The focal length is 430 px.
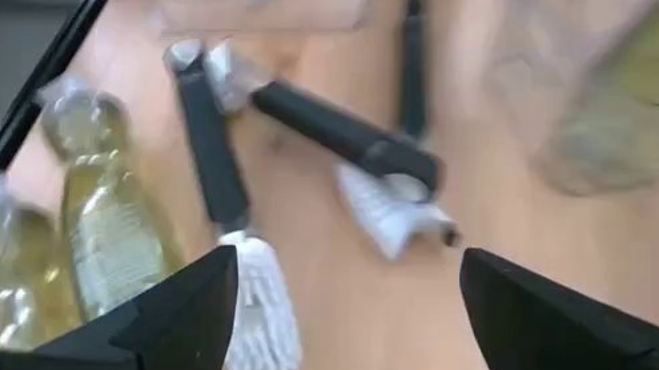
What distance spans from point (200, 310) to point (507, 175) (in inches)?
12.48

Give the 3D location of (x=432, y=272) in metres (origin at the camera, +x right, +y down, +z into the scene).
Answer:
(0.072, 0.062, 0.304)

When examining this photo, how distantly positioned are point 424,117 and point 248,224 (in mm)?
161

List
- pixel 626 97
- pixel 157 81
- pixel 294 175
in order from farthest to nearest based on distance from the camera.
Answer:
pixel 157 81
pixel 294 175
pixel 626 97

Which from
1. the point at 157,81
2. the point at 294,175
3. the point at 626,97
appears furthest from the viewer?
the point at 157,81

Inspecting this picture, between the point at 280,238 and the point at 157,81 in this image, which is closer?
the point at 280,238

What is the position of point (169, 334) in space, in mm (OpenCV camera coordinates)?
(-24, 23, 64)

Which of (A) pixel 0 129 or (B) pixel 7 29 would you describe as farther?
(B) pixel 7 29

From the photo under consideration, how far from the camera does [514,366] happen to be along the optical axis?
8.5 cm

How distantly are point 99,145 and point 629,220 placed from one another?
39.6cm

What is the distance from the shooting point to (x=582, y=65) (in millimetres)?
393

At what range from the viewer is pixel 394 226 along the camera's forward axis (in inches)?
11.38

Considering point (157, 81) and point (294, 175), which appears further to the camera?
point (157, 81)

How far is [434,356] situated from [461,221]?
4.02 inches

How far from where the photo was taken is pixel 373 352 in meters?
0.274

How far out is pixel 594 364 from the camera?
65 millimetres

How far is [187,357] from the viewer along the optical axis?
7.0 centimetres

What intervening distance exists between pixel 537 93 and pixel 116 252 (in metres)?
0.356

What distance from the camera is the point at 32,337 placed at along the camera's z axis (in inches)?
9.26

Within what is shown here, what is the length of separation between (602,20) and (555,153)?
0.553ft

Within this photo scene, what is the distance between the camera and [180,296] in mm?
75

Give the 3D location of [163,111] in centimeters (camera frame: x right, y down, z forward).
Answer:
(-15.8, -7.0, 40.5)

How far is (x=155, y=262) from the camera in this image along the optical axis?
0.253m
